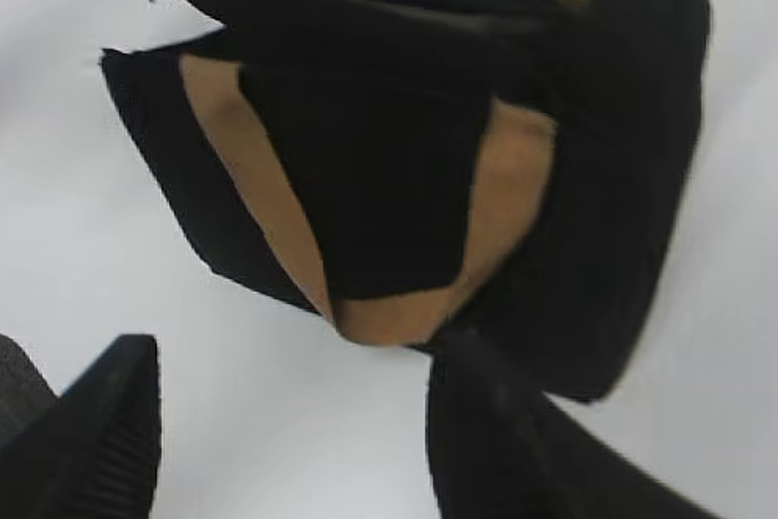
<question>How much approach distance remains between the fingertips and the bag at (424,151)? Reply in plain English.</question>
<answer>The approach-axis offset between the TCP and the bag at (424,151) is 7.7in.</answer>
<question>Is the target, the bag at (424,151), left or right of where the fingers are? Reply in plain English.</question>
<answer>In this image, the bag at (424,151) sits on the gripper's right.</answer>
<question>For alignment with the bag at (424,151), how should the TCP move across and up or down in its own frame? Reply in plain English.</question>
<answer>The alignment correction needed for the bag at (424,151) in the tool frame is 2.2in to the right and 1.0in down.</answer>
